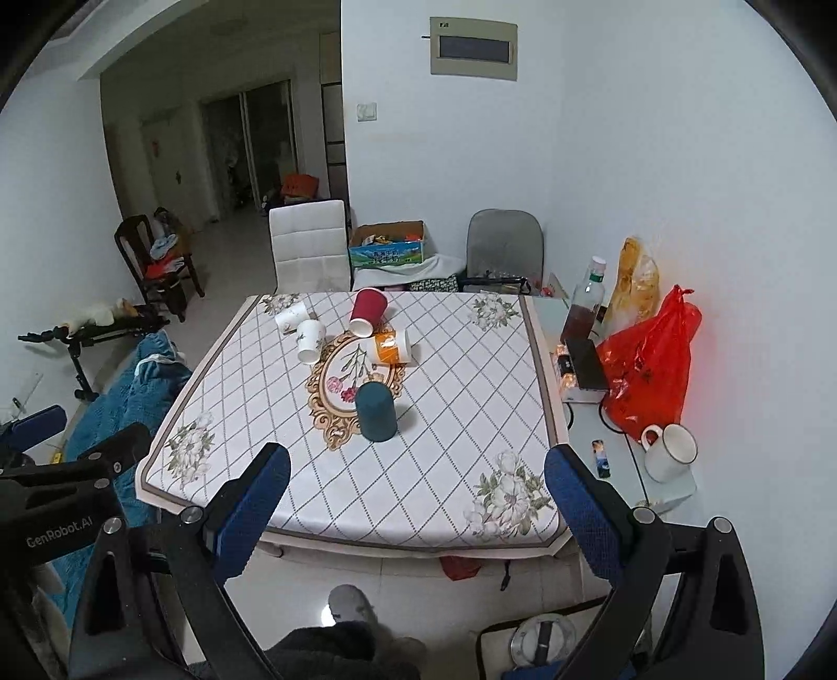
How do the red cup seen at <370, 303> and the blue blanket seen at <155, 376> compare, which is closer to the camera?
red cup
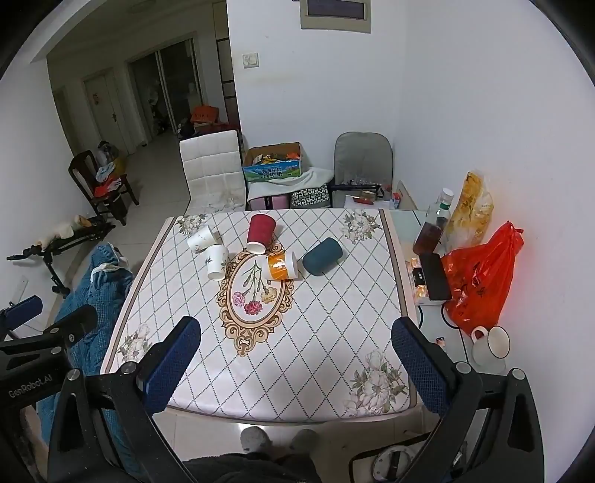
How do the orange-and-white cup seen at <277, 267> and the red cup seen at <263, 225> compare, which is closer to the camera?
orange-and-white cup
